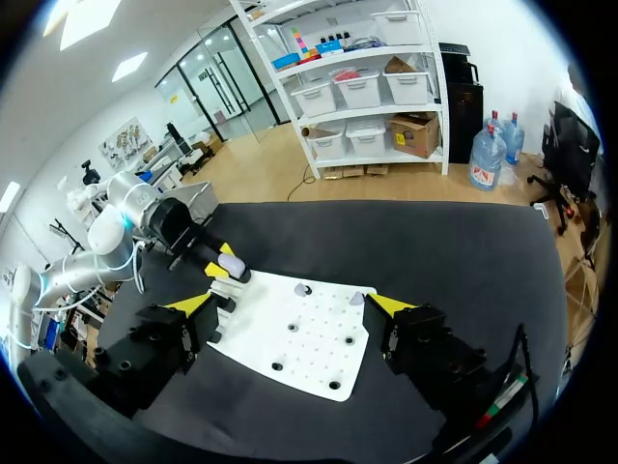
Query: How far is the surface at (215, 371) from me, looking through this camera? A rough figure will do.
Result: 10 in.
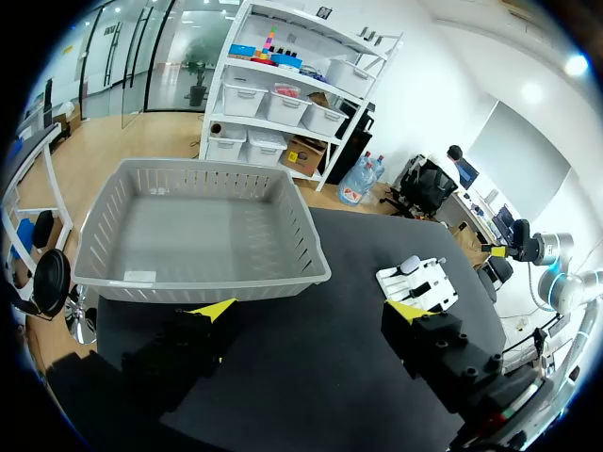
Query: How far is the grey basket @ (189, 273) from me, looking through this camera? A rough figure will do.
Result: 10 in.
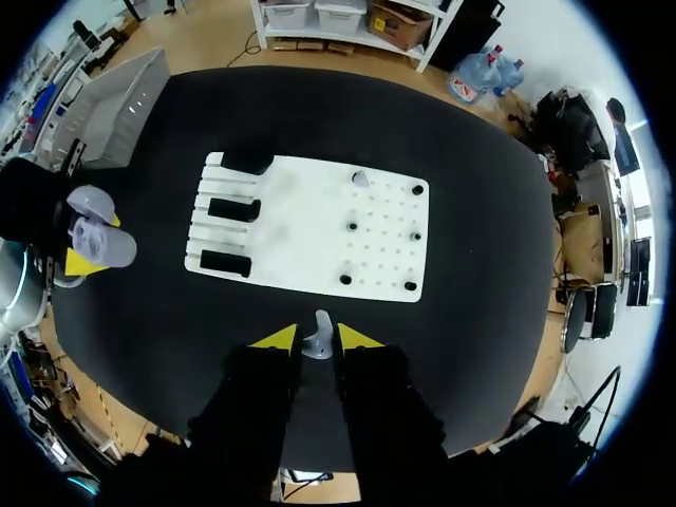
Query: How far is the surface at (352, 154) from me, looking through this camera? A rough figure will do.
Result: 11 in.
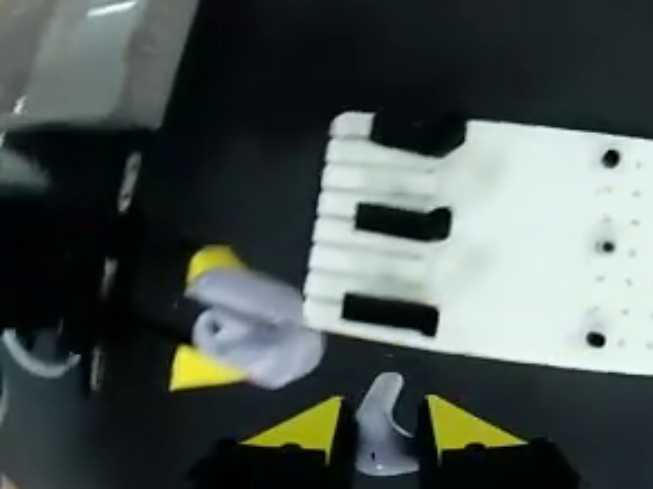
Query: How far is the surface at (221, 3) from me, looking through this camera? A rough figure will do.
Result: 16 in.
